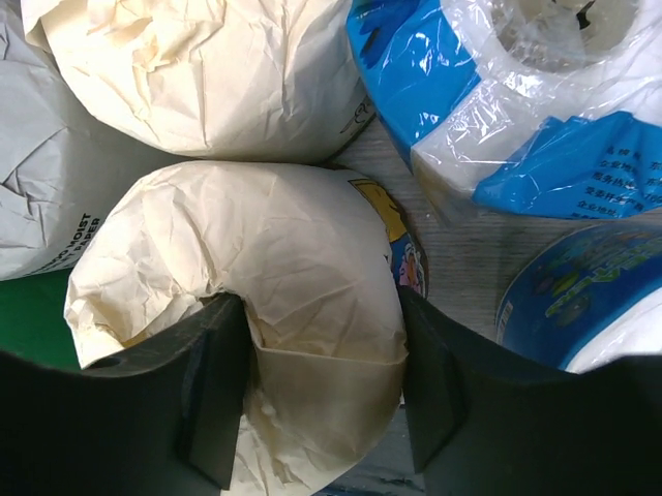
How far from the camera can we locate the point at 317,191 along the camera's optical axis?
0.395 ft

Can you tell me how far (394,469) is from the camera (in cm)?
23.2

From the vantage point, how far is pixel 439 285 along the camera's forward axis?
0.708 ft

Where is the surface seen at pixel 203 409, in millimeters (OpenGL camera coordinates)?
(-26, -33, -82)

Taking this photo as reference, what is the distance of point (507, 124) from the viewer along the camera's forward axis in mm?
95

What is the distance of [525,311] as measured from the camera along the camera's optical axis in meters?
0.162

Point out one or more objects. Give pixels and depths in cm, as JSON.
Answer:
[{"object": "blue-and-white rolls", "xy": [486, 103], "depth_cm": 9.6}, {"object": "coloured label", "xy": [402, 249], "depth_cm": 16.2}, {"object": "grey roll", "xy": [41, 197], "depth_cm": 13.4}]

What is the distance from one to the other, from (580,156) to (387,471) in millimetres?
209

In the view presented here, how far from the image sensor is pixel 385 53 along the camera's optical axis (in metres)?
0.105

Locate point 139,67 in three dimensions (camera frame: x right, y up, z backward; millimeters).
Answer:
(-55, 51, -114)

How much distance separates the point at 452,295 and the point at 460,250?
0.024 m

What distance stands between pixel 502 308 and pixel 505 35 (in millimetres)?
141

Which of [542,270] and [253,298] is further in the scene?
[542,270]

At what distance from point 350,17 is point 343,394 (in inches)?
3.96

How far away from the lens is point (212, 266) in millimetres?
111

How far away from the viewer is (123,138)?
6.04 inches

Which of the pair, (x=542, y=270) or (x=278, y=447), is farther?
(x=542, y=270)

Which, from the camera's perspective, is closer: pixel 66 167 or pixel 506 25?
pixel 506 25
